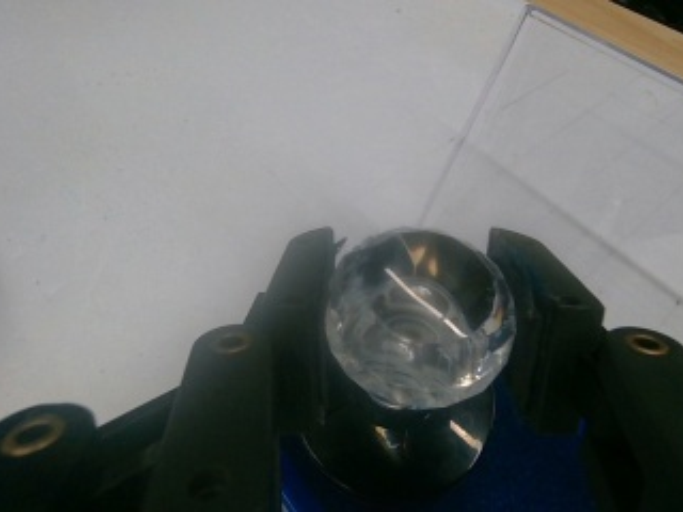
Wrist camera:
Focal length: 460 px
Pixel 169,222 or pixel 99,71: which one is nearer the camera? Tell me briefly.
The nearer one is pixel 169,222.

From the camera, how far is pixel 566,235? Answer in inches. Tell me briefly.
Pixel 566,235 sits about 7.4 inches away.

Depth estimate for pixel 528,45, please. Answer in inches. Tell me briefly.
Approximately 10.9 inches.

